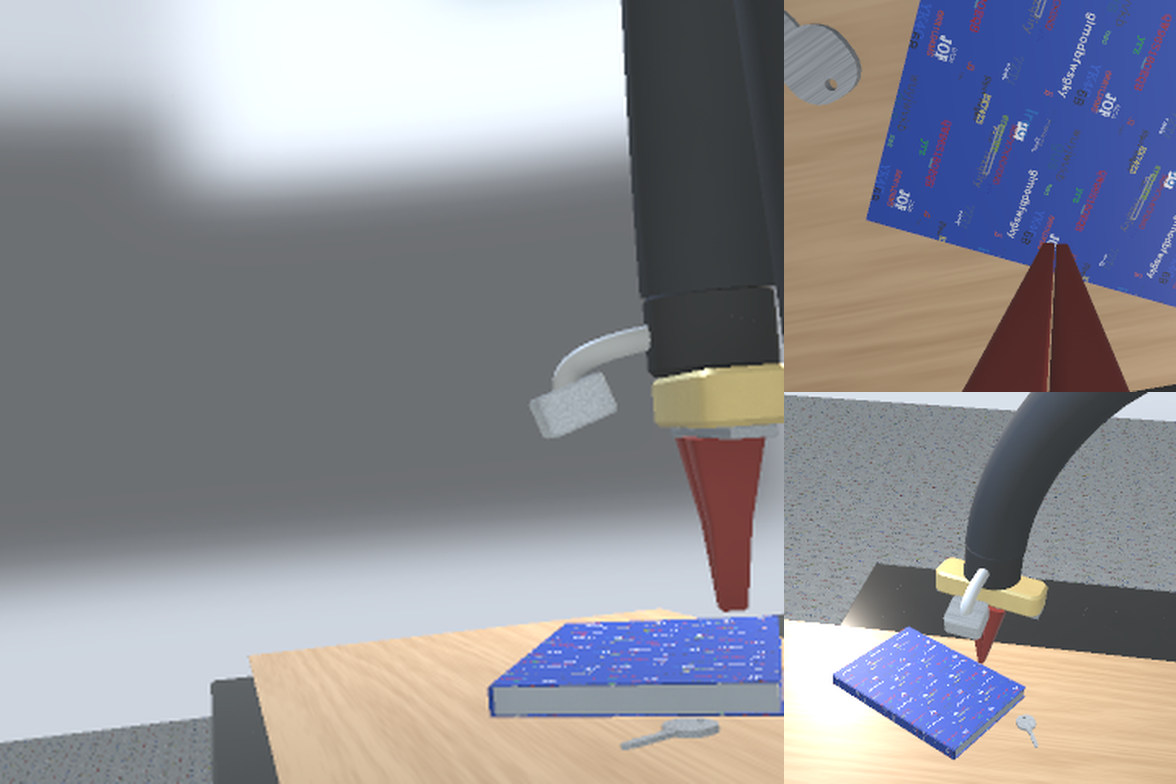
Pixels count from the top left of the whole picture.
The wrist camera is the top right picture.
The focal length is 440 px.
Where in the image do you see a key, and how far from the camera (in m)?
(798, 45), 0.145 m

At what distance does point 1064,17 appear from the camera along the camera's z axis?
0.117 meters

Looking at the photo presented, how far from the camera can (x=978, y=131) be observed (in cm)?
13.6

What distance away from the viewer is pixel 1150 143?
0.426 ft

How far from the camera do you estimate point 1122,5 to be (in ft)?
0.372

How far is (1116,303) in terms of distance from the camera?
6.99 inches

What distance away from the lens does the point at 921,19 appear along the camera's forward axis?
0.406 feet
